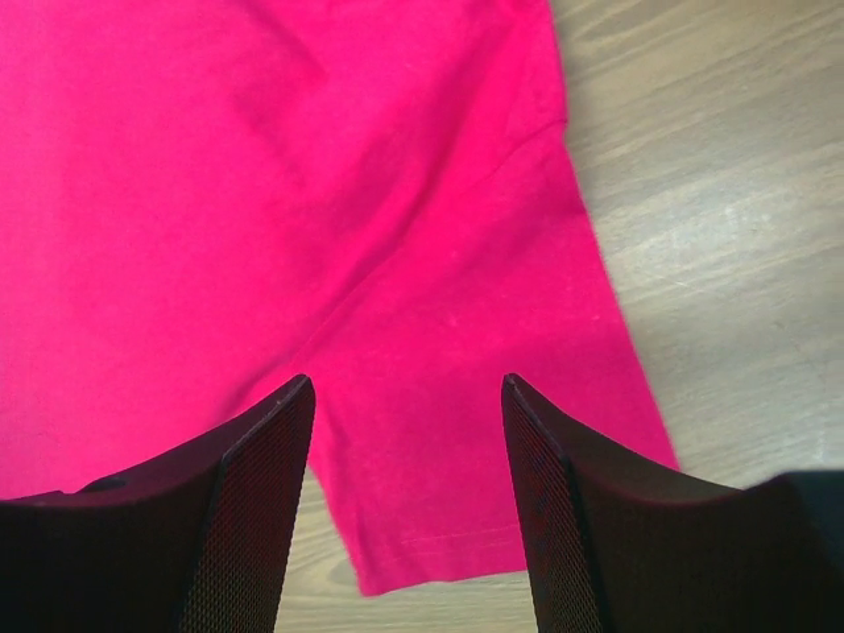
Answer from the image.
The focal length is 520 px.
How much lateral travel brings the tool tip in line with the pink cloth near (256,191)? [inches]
left: 3.4 in
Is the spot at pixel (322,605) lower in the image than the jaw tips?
yes
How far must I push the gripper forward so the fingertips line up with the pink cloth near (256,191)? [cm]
15.8 cm
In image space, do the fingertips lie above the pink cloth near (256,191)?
no
